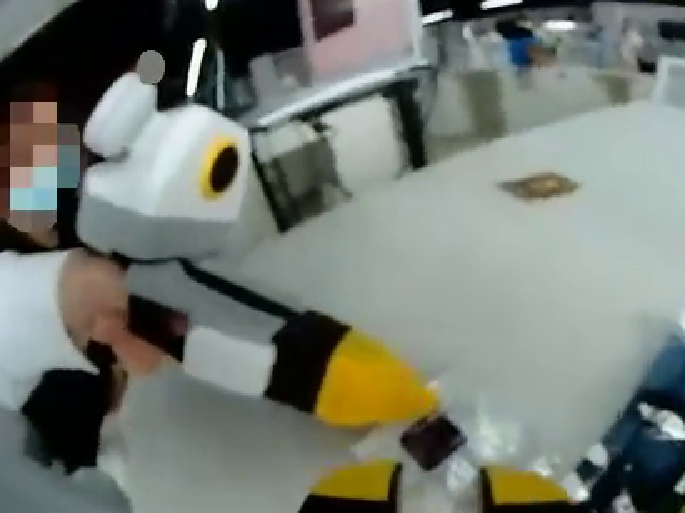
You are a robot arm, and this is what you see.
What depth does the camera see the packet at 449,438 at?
11.9 cm
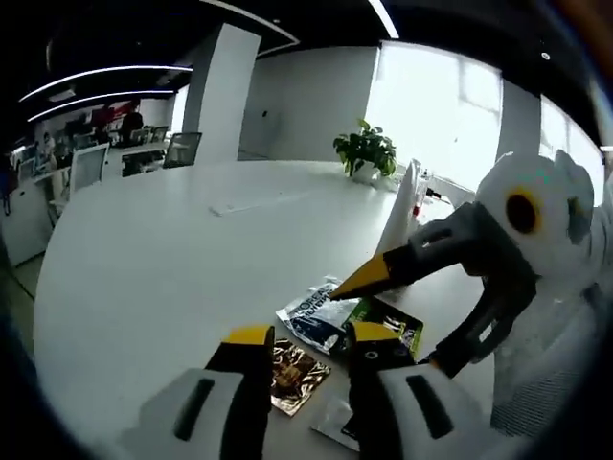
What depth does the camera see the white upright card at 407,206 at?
20.5 cm
